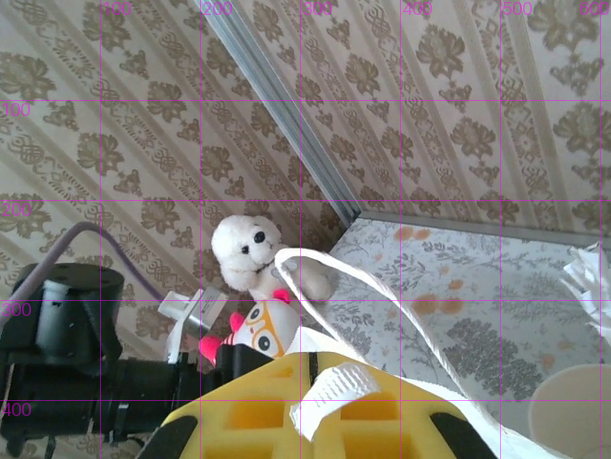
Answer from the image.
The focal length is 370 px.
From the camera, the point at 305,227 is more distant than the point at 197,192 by 157 mm.
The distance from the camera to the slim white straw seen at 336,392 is 65 mm.
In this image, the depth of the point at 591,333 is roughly 418 mm.
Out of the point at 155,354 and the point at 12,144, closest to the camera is the point at 12,144.
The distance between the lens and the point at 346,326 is 627 mm.
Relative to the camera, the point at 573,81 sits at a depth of 400 mm.
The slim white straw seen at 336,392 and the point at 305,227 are 785 mm apart.
